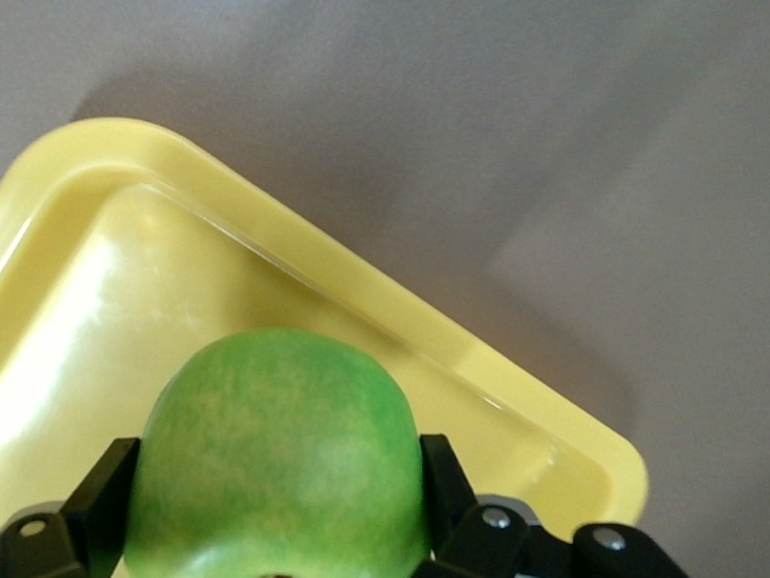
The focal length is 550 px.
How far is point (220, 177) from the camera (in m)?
0.15
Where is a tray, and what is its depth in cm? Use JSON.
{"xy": [29, 336], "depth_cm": 19.3}
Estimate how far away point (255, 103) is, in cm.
18.0
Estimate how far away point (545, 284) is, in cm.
21.5
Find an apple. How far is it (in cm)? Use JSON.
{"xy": [280, 470], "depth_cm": 11.9}
